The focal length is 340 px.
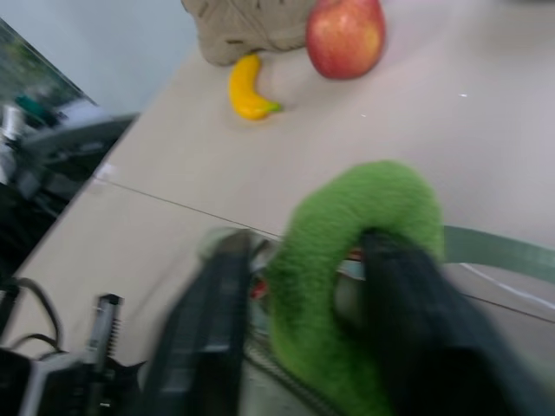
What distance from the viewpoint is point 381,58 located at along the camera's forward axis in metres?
0.345

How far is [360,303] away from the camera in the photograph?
91 mm

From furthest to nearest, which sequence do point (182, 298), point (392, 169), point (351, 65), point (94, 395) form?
1. point (351, 65)
2. point (94, 395)
3. point (392, 169)
4. point (182, 298)

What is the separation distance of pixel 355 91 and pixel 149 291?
292 millimetres

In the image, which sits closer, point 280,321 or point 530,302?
point 280,321

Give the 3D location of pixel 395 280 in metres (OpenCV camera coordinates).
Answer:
(0.026, 0.015, 0.072)

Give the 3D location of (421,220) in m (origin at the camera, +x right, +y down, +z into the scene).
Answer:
(0.040, 0.003, 0.092)

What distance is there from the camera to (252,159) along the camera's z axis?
370 millimetres

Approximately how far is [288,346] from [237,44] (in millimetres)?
453

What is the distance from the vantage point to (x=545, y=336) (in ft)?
0.597

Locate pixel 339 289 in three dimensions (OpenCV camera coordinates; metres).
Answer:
(0.017, 0.021, 0.089)

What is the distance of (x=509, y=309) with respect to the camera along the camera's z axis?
7.66 inches

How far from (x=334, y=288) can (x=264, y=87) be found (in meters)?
0.377

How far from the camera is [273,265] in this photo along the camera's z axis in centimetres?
9.0

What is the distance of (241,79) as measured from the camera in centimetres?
42.3

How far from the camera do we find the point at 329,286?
87 mm

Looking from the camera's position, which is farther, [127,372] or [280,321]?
[127,372]

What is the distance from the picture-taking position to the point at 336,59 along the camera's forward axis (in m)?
0.330

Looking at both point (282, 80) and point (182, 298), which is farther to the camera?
point (282, 80)

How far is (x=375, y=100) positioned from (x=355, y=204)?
0.264 meters

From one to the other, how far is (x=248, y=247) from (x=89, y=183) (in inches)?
22.01

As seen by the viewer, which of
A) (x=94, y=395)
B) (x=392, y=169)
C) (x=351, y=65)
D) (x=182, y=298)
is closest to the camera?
(x=182, y=298)

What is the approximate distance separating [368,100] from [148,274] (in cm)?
28.6
